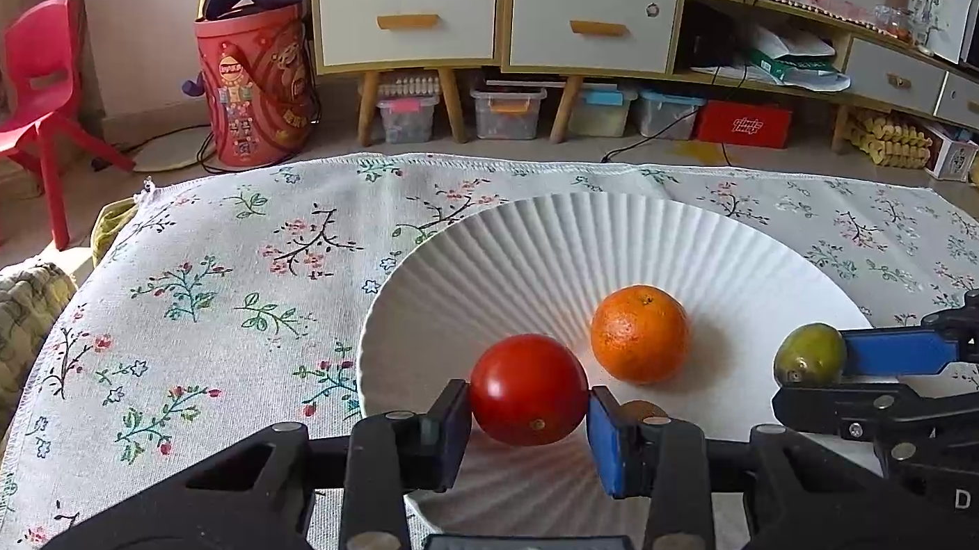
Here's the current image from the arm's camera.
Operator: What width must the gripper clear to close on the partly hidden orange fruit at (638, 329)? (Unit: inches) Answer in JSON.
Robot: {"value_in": 1.5}
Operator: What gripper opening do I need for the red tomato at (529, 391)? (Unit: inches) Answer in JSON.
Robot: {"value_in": 1.3}
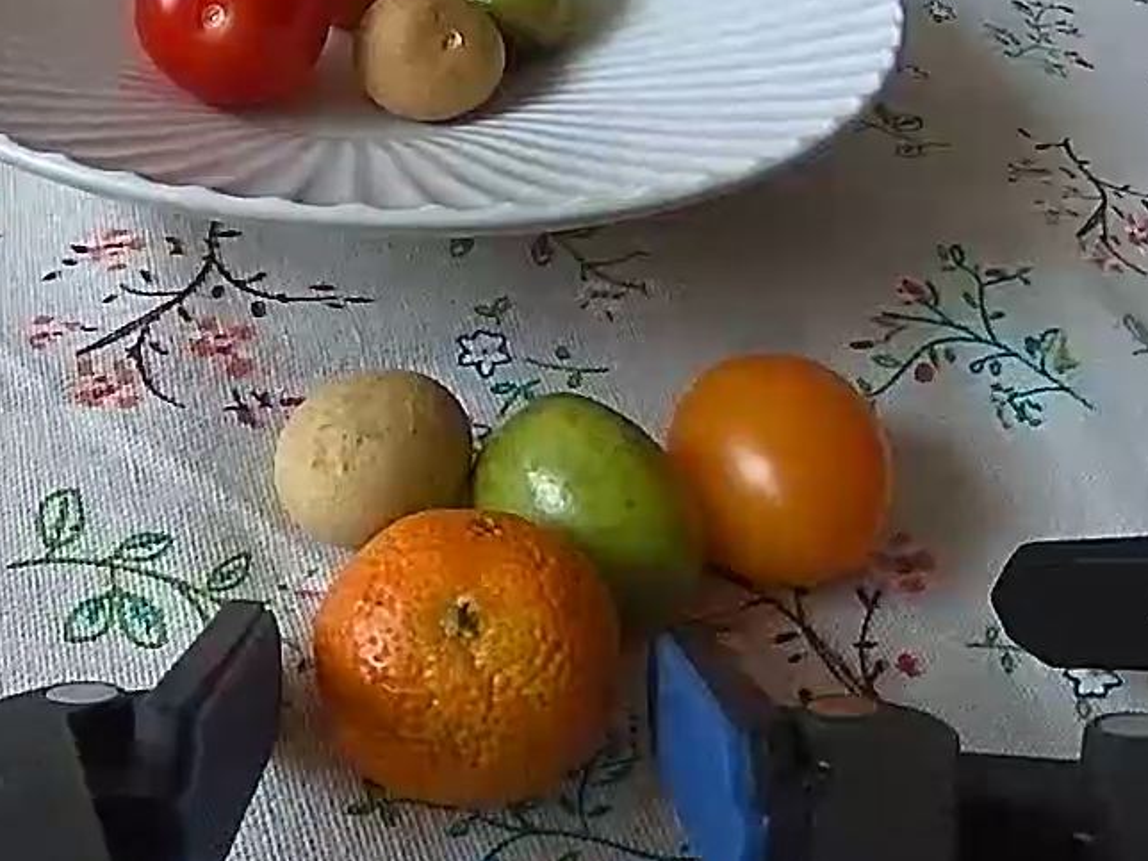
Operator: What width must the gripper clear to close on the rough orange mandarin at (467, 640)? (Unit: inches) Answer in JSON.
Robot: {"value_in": 1.4}
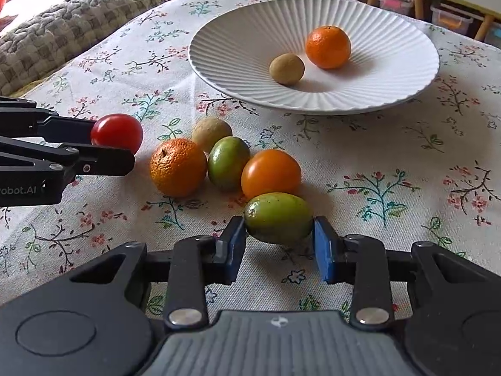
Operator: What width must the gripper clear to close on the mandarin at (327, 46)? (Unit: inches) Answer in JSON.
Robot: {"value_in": 1.6}
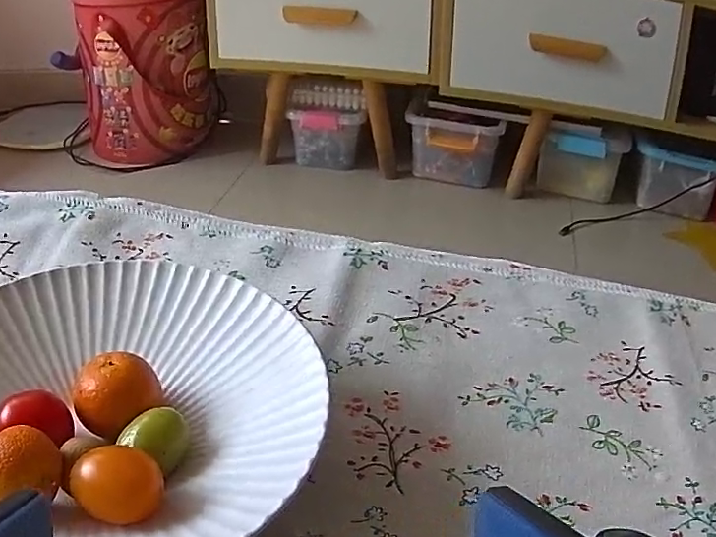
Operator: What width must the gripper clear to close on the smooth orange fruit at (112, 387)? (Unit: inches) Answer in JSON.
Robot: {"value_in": 1.5}
